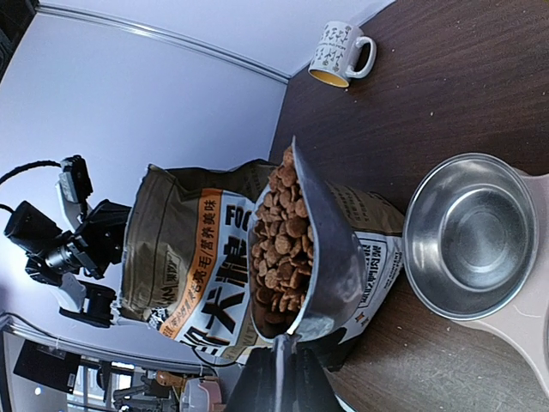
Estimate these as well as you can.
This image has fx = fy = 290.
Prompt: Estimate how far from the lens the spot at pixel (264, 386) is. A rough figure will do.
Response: 3 inches.

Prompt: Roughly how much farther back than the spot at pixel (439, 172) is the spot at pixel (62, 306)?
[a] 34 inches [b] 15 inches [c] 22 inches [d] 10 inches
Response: [d] 10 inches

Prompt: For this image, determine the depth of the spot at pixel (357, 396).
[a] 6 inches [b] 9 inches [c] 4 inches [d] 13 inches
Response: [d] 13 inches

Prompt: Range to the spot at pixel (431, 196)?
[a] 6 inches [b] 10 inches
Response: [b] 10 inches

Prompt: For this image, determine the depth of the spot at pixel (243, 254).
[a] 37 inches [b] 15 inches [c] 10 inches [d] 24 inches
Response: [c] 10 inches

